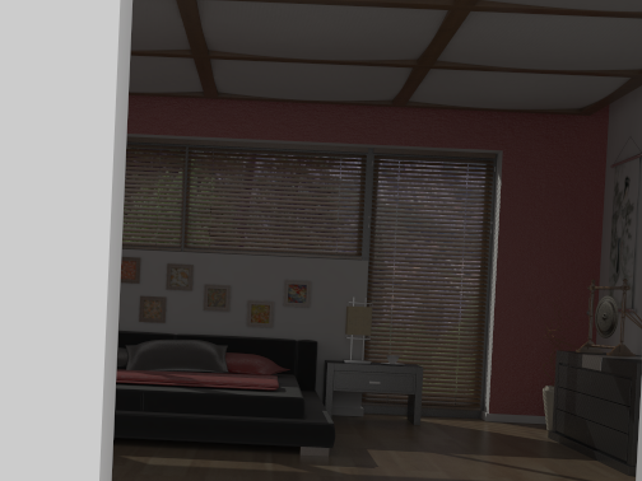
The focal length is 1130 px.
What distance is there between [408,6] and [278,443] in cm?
241

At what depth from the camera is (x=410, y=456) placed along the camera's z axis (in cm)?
642

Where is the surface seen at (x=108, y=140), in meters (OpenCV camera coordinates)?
(-0.45, -0.21, 2.38)

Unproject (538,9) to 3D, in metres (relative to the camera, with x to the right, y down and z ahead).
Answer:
(1.08, -1.14, 5.83)

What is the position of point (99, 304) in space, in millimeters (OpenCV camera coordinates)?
(-467, 135, 2362)

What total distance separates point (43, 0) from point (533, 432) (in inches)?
253

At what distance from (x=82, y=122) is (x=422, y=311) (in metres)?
6.78

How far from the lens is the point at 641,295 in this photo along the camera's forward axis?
7.90 meters

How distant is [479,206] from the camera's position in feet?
29.7

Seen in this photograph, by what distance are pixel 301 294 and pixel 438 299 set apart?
1156 mm

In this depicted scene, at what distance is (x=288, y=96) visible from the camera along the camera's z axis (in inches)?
326

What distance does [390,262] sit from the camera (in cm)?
902

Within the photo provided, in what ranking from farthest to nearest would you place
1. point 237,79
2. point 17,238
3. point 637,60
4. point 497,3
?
point 237,79
point 637,60
point 497,3
point 17,238

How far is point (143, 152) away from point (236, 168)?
0.75 m

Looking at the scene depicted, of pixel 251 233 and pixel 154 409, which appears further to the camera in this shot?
pixel 251 233

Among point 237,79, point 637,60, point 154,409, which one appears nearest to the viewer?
point 154,409

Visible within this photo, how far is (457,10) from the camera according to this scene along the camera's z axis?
19.4ft

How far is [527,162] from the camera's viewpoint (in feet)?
29.3

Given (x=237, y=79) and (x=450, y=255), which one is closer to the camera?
(x=237, y=79)

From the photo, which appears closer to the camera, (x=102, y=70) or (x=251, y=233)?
(x=102, y=70)

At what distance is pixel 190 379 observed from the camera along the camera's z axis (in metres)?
6.70

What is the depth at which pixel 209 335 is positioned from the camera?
8.49 m

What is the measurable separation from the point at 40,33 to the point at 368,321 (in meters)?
6.16
